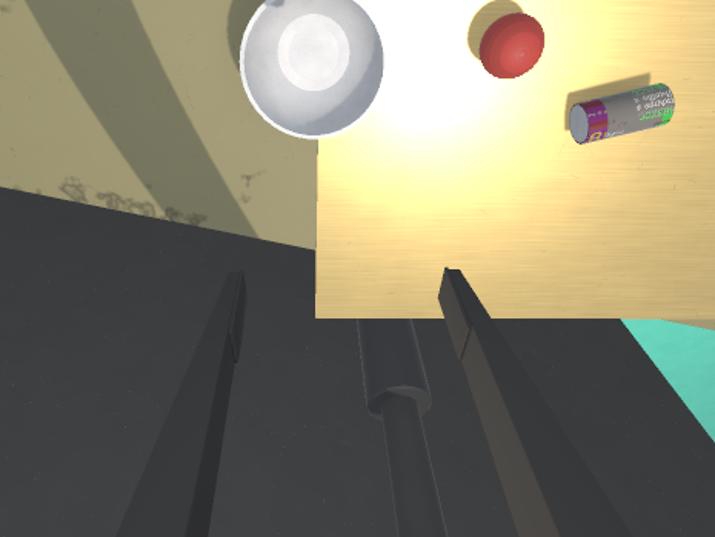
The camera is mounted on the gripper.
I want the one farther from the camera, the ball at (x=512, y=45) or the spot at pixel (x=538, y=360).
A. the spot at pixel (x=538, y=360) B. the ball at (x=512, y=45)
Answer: A.
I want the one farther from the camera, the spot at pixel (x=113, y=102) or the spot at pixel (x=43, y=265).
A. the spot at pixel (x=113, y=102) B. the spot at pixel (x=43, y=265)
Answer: B.
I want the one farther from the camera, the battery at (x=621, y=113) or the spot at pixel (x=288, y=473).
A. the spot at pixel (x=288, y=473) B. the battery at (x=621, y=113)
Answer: A.
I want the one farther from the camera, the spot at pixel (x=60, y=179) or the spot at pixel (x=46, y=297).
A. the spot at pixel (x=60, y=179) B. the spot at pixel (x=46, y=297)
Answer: B.
